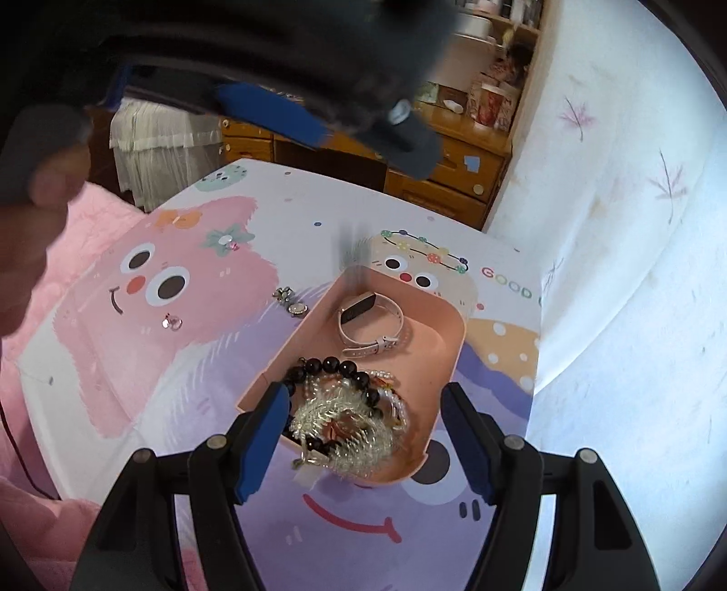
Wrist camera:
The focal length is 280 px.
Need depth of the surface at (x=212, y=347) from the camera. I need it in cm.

25 centimetres

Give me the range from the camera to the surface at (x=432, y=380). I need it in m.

0.25 metres

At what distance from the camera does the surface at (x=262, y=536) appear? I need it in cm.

15 centimetres

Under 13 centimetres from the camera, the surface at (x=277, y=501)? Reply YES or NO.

NO

